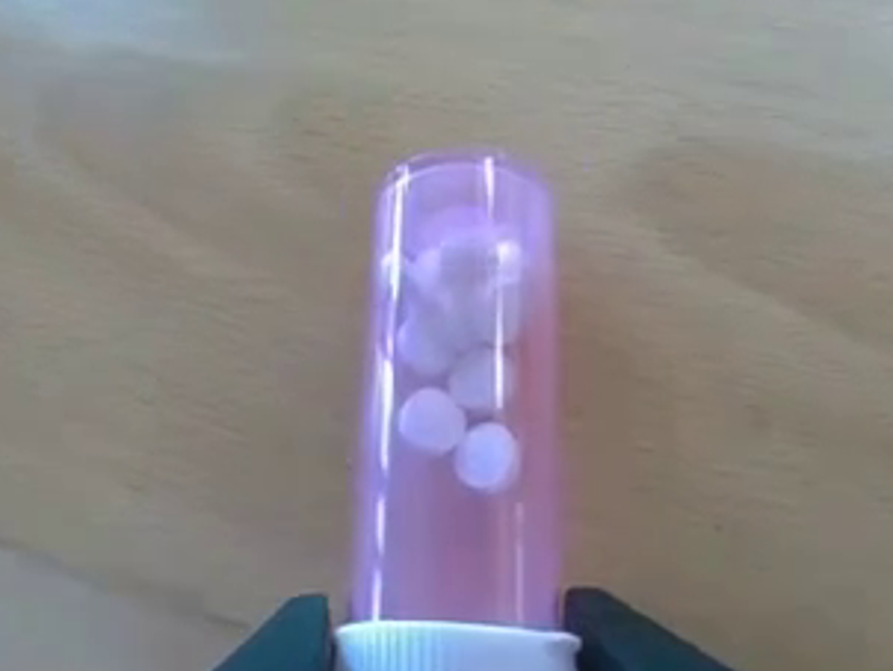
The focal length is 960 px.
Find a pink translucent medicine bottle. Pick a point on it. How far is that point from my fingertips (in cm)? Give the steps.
Where the fingertips would meet: at (458, 631), depth ≈ 10.9 cm
Pink translucent medicine bottle: at (453, 642), depth ≈ 9.0 cm
Ahead = object depth − fingertip depth = 9.0 − 10.9 = -1.9 cm
Right of the fingertips ≈ -0.2 cm
Down from the fingertips ≈ -0.2 cm
Total distance = √(ahead² + right² + down²) = √((-1.9)² + (-0.2)² + (-0.2)²) = 1.9 cm
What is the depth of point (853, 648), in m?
0.106
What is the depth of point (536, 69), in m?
0.139
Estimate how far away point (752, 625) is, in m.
0.109
